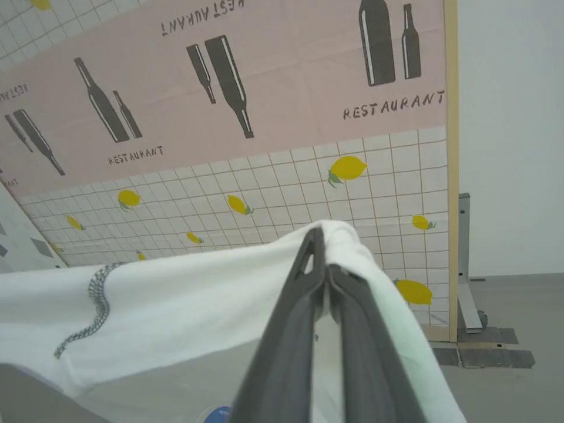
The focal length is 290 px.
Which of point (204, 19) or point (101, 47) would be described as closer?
point (204, 19)

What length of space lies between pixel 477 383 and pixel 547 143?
589mm

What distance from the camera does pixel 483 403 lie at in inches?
23.60

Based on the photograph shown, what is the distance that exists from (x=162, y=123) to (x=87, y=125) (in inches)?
8.41

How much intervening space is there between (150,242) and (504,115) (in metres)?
0.991

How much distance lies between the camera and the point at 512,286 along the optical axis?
797mm

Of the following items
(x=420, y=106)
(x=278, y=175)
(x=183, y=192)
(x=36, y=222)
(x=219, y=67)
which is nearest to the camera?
(x=420, y=106)

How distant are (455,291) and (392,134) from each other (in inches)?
16.10

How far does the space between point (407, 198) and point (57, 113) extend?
84.1 centimetres

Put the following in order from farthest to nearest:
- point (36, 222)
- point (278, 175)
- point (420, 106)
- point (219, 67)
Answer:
point (36, 222)
point (278, 175)
point (219, 67)
point (420, 106)

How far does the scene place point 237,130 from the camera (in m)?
0.615

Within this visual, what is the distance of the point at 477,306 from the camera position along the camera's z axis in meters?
0.785

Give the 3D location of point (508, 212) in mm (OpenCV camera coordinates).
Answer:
(594, 4, 692)

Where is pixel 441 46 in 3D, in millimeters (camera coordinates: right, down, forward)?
(246, -256, 418)

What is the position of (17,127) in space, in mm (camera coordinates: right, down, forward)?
(-693, -222, 818)

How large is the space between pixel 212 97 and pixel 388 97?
340 mm

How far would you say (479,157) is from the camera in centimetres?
65.0

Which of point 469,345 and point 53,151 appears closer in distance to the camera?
point 469,345

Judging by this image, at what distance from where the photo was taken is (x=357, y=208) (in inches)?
24.31

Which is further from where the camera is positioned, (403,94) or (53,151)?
(53,151)

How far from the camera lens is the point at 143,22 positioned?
556 mm

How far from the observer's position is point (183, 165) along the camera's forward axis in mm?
712

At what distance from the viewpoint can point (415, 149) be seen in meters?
0.511
